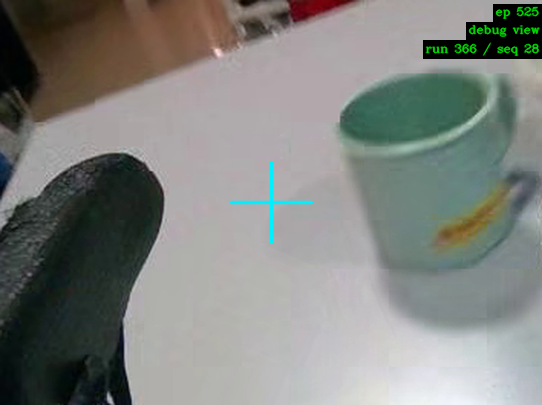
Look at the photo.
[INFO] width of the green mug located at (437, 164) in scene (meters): 0.075
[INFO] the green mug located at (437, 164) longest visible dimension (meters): 0.108
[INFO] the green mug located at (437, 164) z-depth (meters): 0.294
